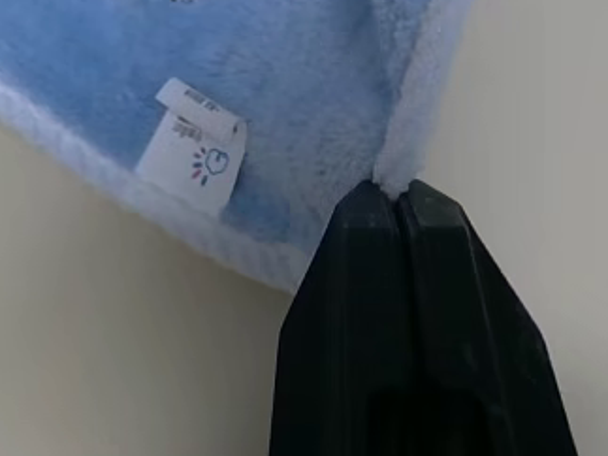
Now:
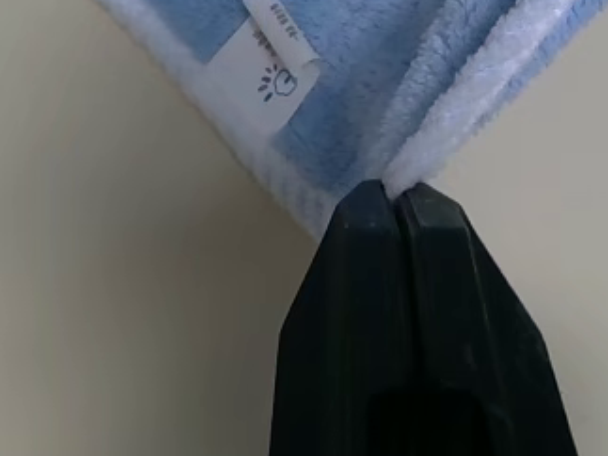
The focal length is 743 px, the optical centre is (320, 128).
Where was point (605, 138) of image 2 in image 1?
[593, 418]
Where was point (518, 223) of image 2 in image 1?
out of view
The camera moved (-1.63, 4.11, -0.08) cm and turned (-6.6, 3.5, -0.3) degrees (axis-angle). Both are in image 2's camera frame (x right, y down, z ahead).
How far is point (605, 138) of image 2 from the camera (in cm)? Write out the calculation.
Match in image 1: (593, 418)
Lens distortion: small
Without the rotation = (593, 418) rotated by (6.6, -3.5, 0.3) degrees = (532, 320)
Shift in y = 320 - 138 = 182 px
Pixels from centre = 320 - 128 = 192 px
Depth = (focal length * move down - pixels from centre * move ahead) / shift = (743 * 4.11 - 192 * (-0.08)) / 182 = (3053.73 - (-15.36)) / 182 = 3069.09 / 182 = 16.9 cm
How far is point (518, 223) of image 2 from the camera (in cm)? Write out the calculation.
Match in image 1: out of view, so can't triangulate
Depth ~ 16.6 cm
